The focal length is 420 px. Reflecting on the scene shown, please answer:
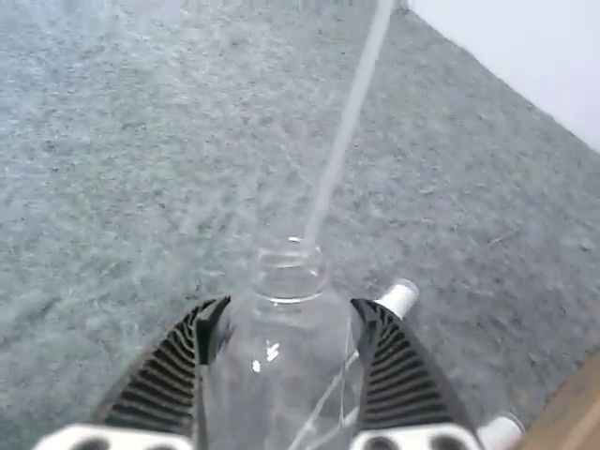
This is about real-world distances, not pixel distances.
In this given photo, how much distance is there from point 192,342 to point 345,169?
22.8 centimetres

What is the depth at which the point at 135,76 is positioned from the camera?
0.323 metres

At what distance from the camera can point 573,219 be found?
334mm

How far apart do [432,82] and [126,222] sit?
29.2 centimetres

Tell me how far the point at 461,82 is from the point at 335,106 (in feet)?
0.459

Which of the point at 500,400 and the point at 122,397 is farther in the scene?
the point at 500,400

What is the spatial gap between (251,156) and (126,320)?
137 mm

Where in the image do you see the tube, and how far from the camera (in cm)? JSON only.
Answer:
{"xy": [346, 122], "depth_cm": 33.7}

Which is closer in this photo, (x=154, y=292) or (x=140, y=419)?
(x=140, y=419)

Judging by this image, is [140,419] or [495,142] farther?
[495,142]

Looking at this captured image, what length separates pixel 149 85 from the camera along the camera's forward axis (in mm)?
320

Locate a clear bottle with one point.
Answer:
[281,357]

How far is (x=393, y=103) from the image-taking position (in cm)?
36.5

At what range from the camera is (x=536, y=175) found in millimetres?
355

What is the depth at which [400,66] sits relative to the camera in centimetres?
39.3

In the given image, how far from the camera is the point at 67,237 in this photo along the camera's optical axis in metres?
0.249

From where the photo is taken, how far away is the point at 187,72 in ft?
1.096

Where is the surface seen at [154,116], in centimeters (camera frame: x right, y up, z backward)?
(-11.1, 7.8, -30.5)

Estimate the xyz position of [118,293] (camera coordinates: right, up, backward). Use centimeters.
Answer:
(-10.6, -3.8, -23.7)
